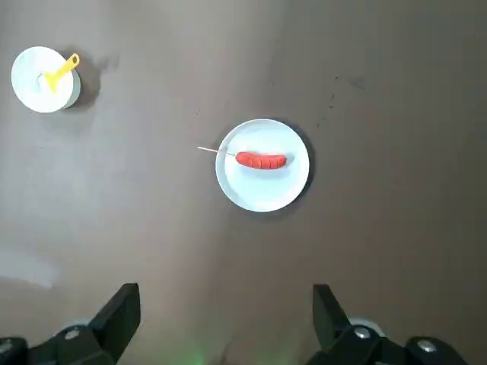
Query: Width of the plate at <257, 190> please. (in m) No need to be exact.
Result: About 0.18 m.
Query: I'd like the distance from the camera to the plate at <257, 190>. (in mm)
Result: About 604 mm.
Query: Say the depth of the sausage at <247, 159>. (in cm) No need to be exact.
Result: About 57 cm.
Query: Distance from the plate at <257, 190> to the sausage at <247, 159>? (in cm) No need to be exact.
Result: About 7 cm.
